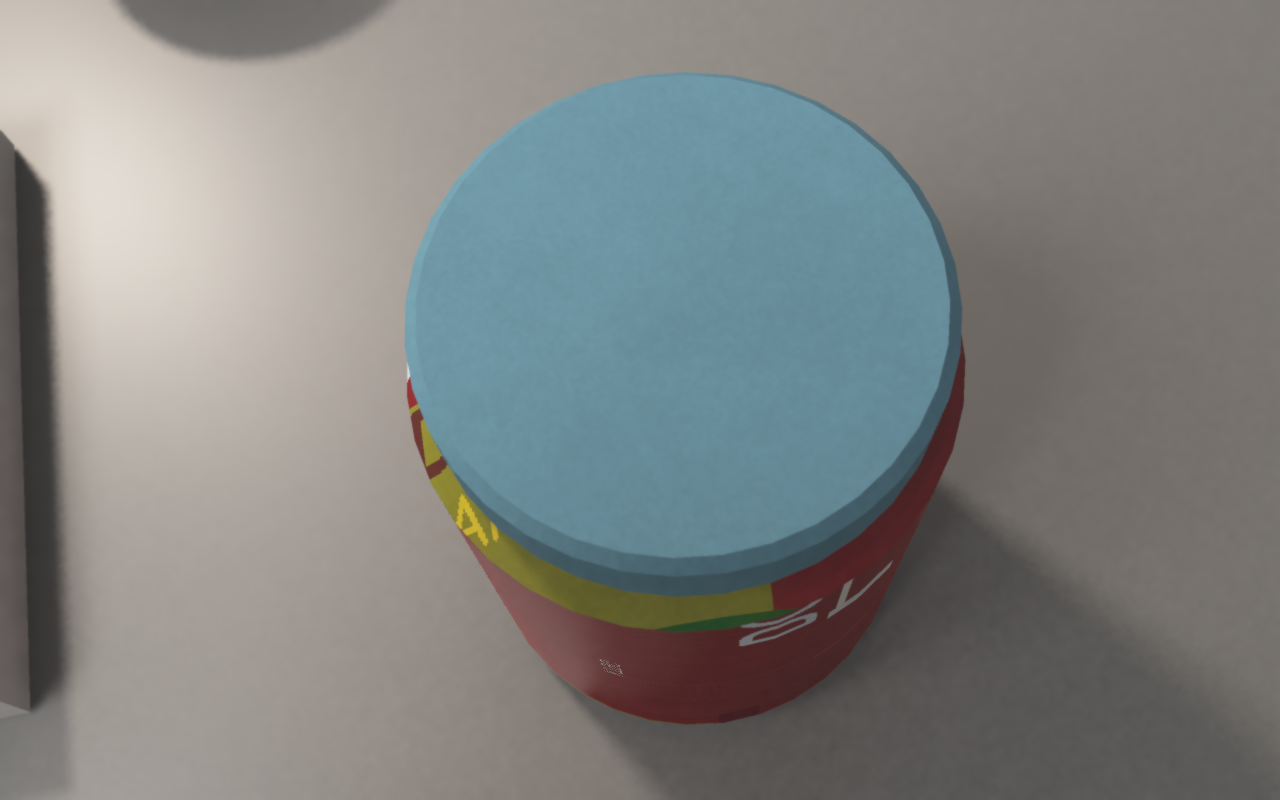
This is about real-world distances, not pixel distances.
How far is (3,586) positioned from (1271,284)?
28.9 centimetres

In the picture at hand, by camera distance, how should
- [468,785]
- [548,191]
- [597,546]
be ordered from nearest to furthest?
[597,546]
[548,191]
[468,785]

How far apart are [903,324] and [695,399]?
0.031 m

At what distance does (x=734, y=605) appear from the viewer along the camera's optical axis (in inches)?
7.62

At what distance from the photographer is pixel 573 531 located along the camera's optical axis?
181mm

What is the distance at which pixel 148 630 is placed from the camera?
29.5 centimetres

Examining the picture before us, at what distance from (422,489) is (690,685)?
94 millimetres

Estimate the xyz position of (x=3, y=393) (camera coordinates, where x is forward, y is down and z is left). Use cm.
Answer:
(30.7, -0.1, 14.4)

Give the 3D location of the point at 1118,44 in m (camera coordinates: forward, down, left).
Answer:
(0.338, -0.089, -0.119)

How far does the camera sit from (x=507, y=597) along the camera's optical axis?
0.752 feet

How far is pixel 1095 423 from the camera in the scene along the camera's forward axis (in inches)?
11.87

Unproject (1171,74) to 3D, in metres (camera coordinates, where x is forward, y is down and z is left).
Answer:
(0.334, -0.080, -0.131)

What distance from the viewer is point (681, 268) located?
19.5 centimetres

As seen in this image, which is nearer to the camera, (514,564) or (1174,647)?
(514,564)

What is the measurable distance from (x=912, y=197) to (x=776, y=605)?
0.062 meters

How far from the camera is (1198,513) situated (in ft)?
0.960

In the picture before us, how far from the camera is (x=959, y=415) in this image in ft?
0.673

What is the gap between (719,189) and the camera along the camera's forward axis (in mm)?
199

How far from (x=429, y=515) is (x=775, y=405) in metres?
0.135

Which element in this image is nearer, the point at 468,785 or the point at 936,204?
the point at 468,785

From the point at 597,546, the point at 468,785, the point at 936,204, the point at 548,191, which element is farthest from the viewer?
the point at 936,204
